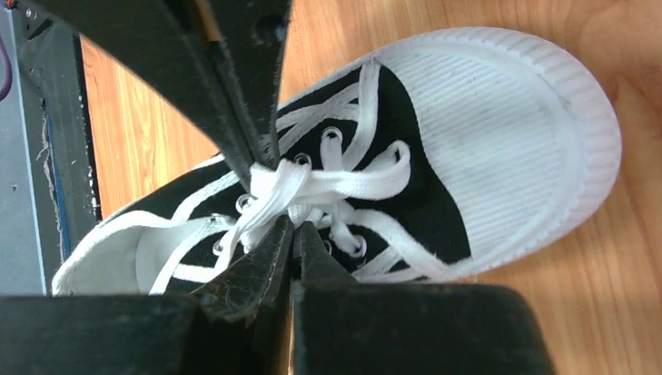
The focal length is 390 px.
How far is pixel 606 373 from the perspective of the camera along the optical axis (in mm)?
142

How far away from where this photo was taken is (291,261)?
4.13 inches

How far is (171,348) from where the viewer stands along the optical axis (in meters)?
0.032

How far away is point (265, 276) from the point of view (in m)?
0.090

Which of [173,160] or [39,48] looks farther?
[39,48]

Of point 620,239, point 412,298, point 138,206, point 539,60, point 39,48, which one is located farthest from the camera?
point 39,48

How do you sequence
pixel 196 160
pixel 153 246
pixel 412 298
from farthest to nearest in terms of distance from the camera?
pixel 196 160
pixel 153 246
pixel 412 298

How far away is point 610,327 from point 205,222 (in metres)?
0.156

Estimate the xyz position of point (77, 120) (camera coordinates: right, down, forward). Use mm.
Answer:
(-233, -62, 343)

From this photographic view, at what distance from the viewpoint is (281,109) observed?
0.161m

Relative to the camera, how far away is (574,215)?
115mm

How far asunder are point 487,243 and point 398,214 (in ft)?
0.094

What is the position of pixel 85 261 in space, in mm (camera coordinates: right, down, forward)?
(-120, 36, 183)

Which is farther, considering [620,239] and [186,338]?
[620,239]

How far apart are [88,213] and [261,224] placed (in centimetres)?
28.5

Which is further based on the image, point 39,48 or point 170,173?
point 39,48

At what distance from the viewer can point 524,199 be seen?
11.4cm

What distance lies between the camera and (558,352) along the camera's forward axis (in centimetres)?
14.9

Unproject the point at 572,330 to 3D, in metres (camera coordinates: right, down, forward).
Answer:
(0.088, 0.052, 0.147)

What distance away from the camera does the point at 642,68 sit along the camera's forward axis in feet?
0.431

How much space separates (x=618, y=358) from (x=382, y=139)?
0.364 ft

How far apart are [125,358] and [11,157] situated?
0.534 m

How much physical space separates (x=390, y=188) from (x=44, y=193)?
0.408 metres
